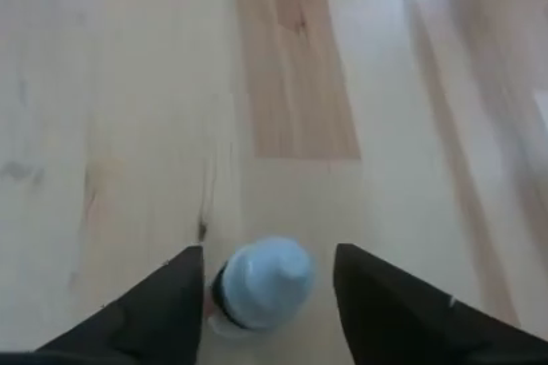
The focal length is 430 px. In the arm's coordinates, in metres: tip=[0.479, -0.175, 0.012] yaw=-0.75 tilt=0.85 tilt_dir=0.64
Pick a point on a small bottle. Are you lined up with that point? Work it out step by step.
Small bottle: at (262, 282)
Spot straight below the gripper: (255, 286)
Error right in the image ≈ -0.006 m
Error up in the image ≈ -0.008 m
Image right, in the arm's axes = (cos(yaw), sin(yaw)) = (cos(-0.75), sin(-0.75)) = (0.732, -0.682)
Image up, in the arm's axes = (-sin(yaw), cos(yaw)) = (0.682, 0.732)
Move = error right * image right + error up * image up = -0.006 * (0.732, -0.682) + (-0.008) * (0.682, 0.732) = (-0.010, -0.002) m
Target = tip + move = (0.479, -0.175) + (-0.010, -0.002) = (0.469, -0.177) m
Length of the move = sqrt((-0.010)^2 + (-0.002)^2) = 0.010 m
Lined up (within 0.02 m)? 0.010 < 0.02, so yes
